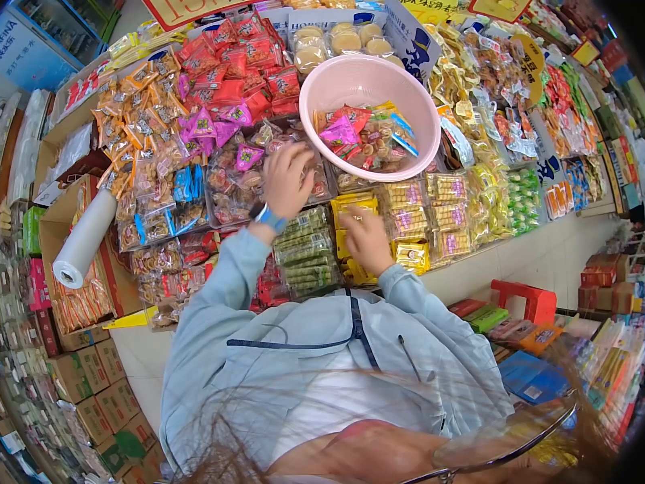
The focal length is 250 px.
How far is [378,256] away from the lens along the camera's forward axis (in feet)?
1.57

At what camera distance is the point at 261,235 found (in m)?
0.42

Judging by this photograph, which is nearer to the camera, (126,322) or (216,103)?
(216,103)

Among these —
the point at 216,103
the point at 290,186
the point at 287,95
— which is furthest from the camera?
the point at 287,95

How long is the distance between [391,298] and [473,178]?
0.41 meters

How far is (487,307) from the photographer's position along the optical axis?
1301 millimetres

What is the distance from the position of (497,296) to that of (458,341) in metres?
1.63

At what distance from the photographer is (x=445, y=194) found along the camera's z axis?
21.20 inches

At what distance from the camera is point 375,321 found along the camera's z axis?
1.032 ft

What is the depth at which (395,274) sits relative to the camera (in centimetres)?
47.5

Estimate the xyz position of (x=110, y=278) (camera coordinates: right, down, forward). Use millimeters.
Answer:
(-591, 100, 504)

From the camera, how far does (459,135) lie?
1.897 ft

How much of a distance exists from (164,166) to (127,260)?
364 mm

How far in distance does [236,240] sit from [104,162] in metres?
0.64

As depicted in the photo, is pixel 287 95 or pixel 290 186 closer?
pixel 290 186

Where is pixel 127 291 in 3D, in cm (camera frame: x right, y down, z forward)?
(-57.6, 14.6, 56.4)

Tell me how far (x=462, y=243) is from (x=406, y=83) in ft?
1.35

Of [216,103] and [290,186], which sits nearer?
[290,186]

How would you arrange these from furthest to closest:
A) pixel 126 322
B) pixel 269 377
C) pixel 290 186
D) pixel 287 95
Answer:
pixel 126 322 > pixel 287 95 > pixel 290 186 > pixel 269 377

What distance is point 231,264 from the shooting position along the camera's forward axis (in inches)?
15.54

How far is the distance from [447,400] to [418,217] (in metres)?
0.43

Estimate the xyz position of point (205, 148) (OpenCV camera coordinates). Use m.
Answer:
(-0.281, -0.232, 0.532)

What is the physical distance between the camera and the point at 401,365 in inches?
9.29
